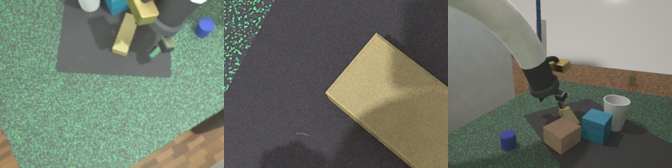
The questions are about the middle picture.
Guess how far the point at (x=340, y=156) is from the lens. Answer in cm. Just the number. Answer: 14.6
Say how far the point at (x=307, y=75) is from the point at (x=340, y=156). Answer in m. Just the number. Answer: 0.040
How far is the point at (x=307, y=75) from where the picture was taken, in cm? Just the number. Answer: 15.4
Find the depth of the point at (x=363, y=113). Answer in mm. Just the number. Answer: 127
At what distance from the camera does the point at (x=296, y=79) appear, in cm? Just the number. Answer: 15.4
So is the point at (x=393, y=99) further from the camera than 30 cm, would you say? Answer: no
